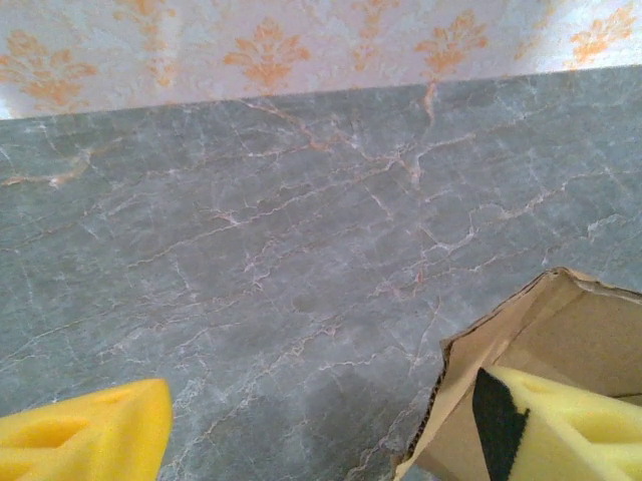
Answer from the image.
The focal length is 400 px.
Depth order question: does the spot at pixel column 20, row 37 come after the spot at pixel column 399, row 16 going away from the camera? no
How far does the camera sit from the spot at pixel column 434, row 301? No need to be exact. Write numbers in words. ten inches
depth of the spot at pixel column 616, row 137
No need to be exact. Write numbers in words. thirteen inches
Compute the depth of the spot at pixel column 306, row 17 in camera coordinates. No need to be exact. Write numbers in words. ten inches
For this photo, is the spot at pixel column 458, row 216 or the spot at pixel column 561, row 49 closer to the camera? the spot at pixel column 458, row 216
